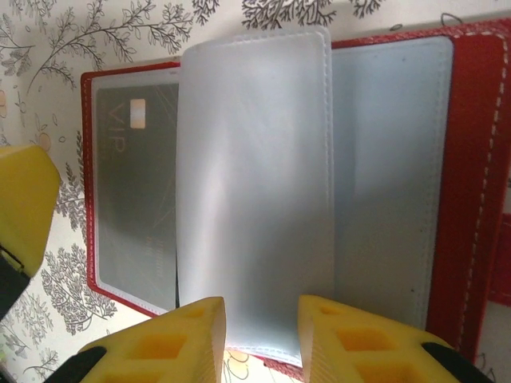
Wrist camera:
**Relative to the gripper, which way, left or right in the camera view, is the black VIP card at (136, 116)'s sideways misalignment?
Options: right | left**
left

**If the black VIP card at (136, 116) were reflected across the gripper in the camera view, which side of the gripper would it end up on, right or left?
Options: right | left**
right

